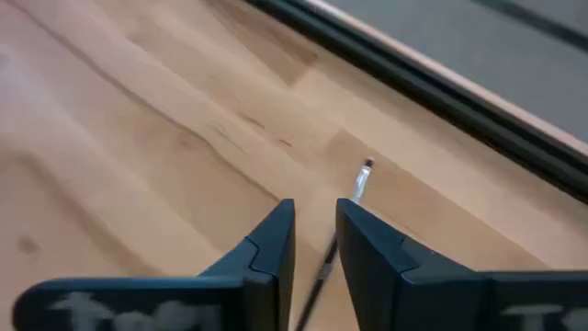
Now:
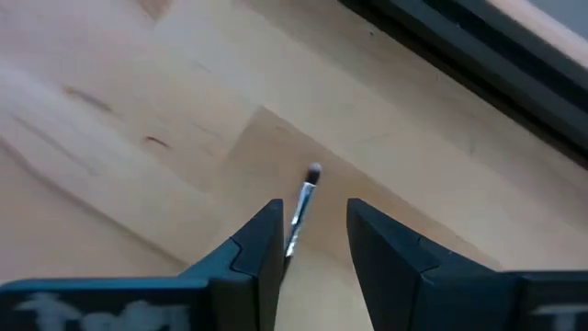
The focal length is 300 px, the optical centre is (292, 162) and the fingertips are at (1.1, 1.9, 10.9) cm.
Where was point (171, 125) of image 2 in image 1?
[293, 136]
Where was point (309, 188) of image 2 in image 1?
[367, 169]
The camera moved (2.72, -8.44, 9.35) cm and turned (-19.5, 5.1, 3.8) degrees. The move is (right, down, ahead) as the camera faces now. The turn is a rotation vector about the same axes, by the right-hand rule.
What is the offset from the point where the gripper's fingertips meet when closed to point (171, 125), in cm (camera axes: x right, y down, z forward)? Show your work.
Same point in image 1: (293, 136)
Lens distortion: small
Corrected for the turn = (293, 136) rotated by (19.5, -5.1, -3.8) degrees = (259, 26)
Disparity in y = 26 − 125 = -99 px
Pixels from centre = 26 − 162 = -136 px
Depth = (focal length × move down − pixels from centre × move ahead) ÷ disparity = (300 × (-8.44) − (-136) × 9.35) ÷ (-99) = (-2532 − (-1271.6)) ÷ (-99) = -1260.4 ÷ (-99) = 12.7 cm
Right of the camera = (x − centre x) × depth ÷ focal length = (171 − 292) × 12.7 ÷ 300 = -5.1 cm
Down from the camera = (y − centre y) × depth ÷ focal length = (125 − 162) × 12.7 ÷ 300 = -1.6 cm
From the fingertips = (right, down, depth) − fingertips = (-5.1, -1.6, 12.7) − (1.1, 1.9, 10.9) = (-6.2, -3.5, 1.8) cm
Between the fingers? no
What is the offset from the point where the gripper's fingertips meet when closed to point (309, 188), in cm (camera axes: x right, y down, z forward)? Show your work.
Same point in image 1: (367, 169)
Lens distortion: small
Corrected for the turn = (367, 169) rotated by (19.5, -5.1, -3.8) degrees = (339, 60)
Disparity in y = 60 − 188 = -128 px
Pixels from centre = 60 − 162 = -102 px
Depth = (focal length × move down − pixels from centre × move ahead) ÷ disparity = (300 × (-8.44) − (-102) × 9.35) ÷ (-128) = (-2532 − (-953.7)) ÷ (-128) = -1578.3 ÷ (-128) = 12.3 cm
Right of the camera = (x − centre x) × depth ÷ focal length = (309 − 292) × 12.3 ÷ 300 = 0.7 cm
Down from the camera = (y − centre y) × depth ÷ focal length = (188 − 162) × 12.3 ÷ 300 = 1.1 cm
From the fingertips = (right, down, depth) − fingertips = (0.7, 1.1, 12.3) − (1.1, 1.9, 10.9) = (-0.4, -0.8, 1.4) cm
Between the fingers? no
